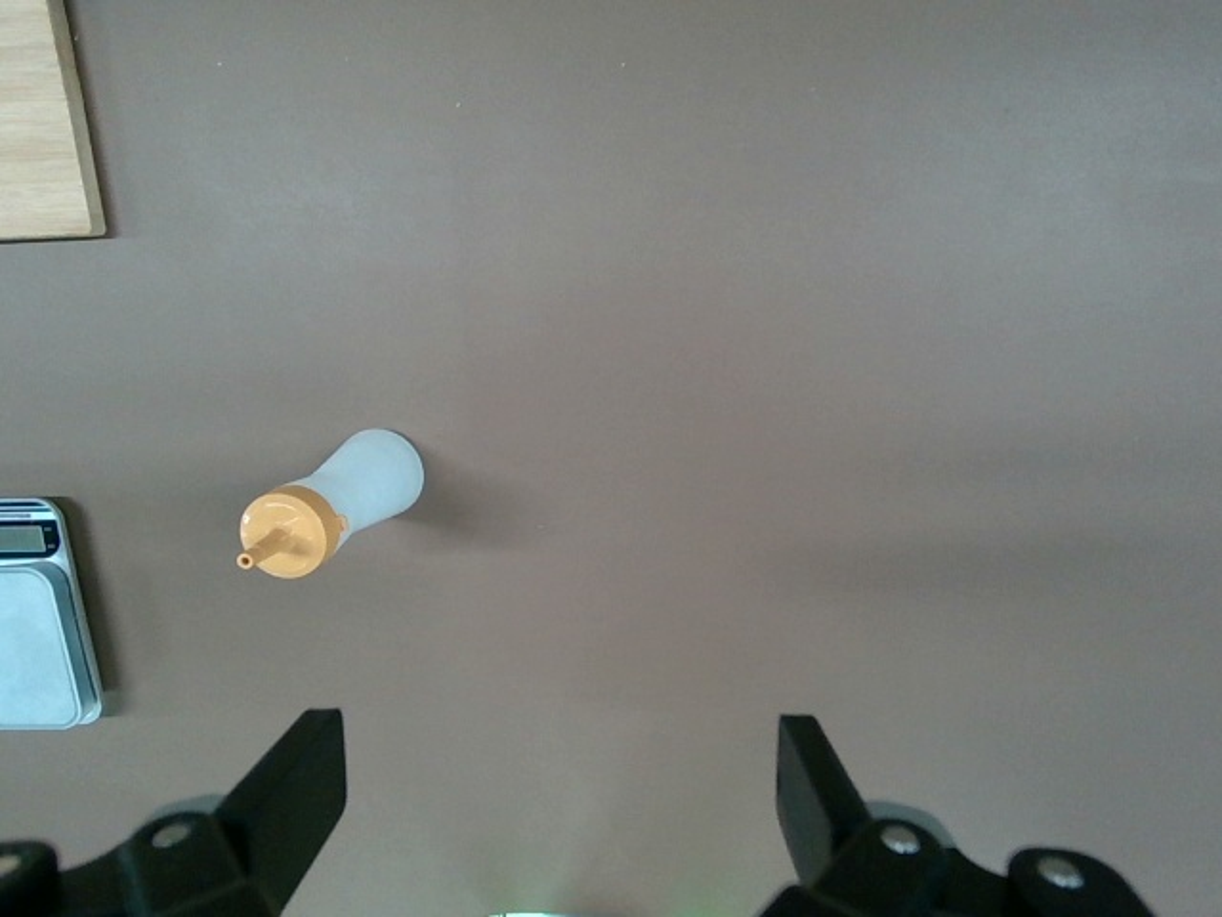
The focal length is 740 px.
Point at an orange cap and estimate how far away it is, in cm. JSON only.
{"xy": [291, 526], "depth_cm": 42.8}
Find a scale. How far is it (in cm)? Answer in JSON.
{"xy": [48, 667], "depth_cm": 60.7}
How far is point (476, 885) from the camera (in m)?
0.674
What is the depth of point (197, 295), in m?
0.563
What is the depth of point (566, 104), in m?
0.515
